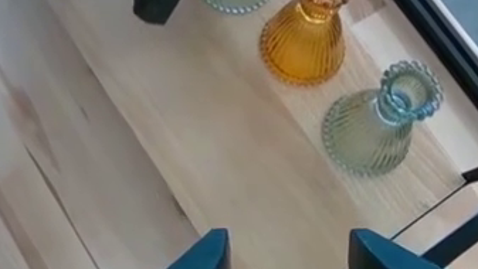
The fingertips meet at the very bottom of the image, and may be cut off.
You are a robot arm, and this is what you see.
fingertip offset to the amber ribbed candle stick holder at (304, 48)	3 cm to the right, 2 cm up and 27 cm forward
